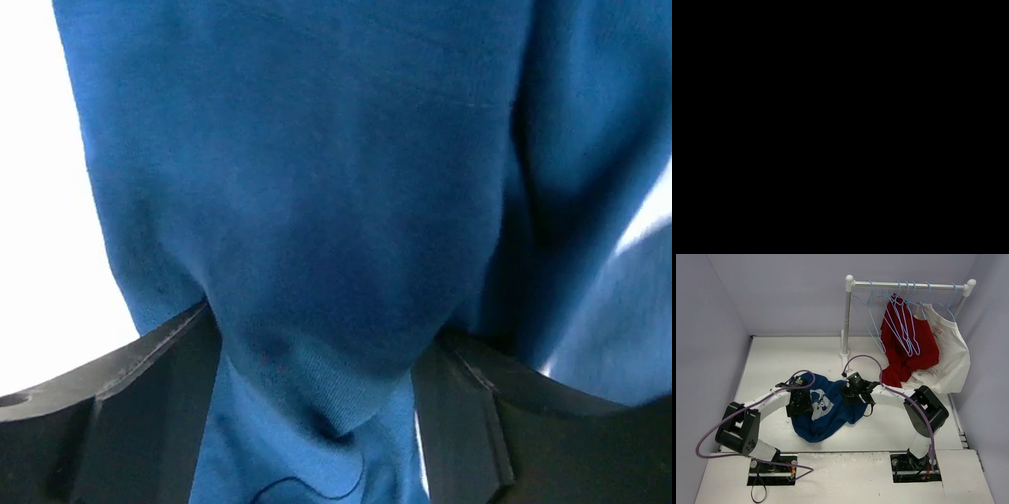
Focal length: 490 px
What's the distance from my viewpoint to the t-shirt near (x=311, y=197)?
around 4.2 in

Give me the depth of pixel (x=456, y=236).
around 4.2 in

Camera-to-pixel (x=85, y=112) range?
around 4.3 in

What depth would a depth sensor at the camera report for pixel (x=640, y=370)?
around 5.5 in

